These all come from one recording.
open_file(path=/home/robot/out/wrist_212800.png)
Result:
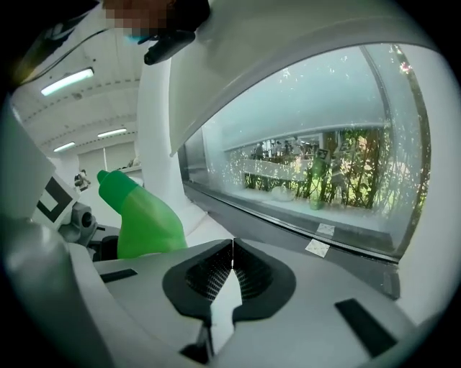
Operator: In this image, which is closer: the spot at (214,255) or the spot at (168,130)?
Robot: the spot at (214,255)
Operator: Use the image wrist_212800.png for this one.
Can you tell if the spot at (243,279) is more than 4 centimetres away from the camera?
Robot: yes
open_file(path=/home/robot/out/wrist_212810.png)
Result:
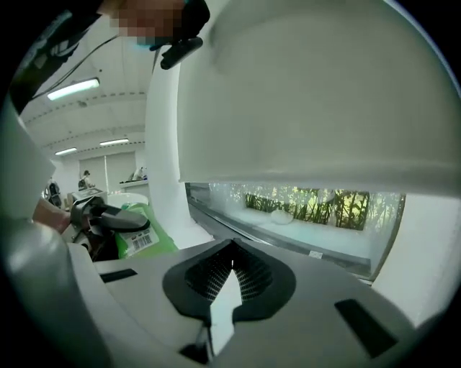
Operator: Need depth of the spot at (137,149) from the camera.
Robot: 404.9 centimetres
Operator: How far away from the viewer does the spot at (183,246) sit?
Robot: 57.8 centimetres
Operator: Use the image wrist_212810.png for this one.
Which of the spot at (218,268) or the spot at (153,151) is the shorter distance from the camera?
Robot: the spot at (218,268)
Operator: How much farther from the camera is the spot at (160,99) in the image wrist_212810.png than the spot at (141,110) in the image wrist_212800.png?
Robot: 7.3 centimetres
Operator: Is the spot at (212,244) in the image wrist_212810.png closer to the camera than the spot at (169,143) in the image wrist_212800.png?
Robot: yes
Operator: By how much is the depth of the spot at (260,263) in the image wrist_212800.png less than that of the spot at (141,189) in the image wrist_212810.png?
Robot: 123.1 centimetres
